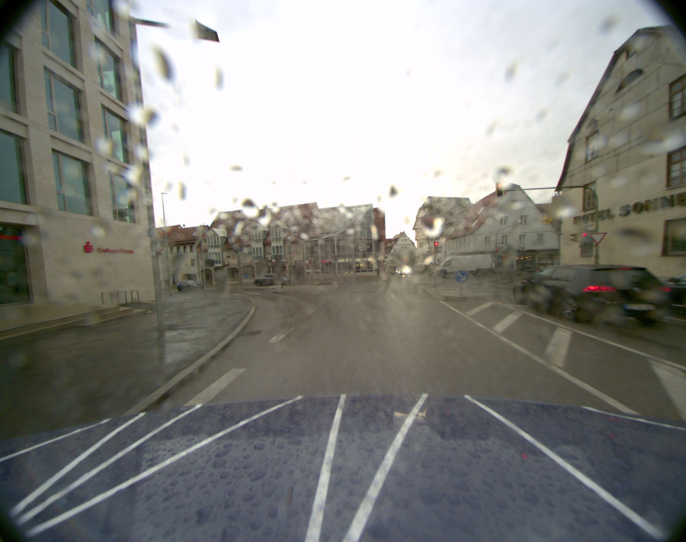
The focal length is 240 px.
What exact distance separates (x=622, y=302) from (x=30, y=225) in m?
20.7

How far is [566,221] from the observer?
57.6 ft

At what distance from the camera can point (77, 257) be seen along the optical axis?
12.1m

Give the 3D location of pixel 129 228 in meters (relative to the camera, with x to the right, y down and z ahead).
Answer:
(-13.61, -2.86, 15.25)

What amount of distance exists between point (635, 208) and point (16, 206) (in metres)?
28.5

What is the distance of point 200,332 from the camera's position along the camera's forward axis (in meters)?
6.92

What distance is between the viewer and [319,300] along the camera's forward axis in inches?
533

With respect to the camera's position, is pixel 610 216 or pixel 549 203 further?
pixel 549 203

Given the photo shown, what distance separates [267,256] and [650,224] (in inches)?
1598

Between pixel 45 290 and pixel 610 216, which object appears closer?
pixel 45 290

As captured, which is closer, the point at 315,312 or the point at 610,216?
the point at 315,312

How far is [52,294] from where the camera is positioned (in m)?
11.1

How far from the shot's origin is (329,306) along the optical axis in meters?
11.1

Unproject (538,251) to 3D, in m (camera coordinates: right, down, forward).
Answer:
(26.36, -3.09, 32.77)

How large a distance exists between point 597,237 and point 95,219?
28318 millimetres

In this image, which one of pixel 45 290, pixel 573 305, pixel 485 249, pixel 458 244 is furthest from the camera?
pixel 458 244

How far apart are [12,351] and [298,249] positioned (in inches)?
1327

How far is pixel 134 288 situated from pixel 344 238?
2672 cm

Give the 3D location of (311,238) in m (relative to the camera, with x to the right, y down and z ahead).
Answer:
(-5.55, -5.99, 40.73)

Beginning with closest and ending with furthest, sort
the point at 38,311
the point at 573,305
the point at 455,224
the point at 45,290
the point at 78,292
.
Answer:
the point at 573,305, the point at 38,311, the point at 45,290, the point at 78,292, the point at 455,224

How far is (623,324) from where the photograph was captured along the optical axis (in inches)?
230

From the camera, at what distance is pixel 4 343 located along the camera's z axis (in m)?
6.10

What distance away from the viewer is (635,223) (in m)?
12.5
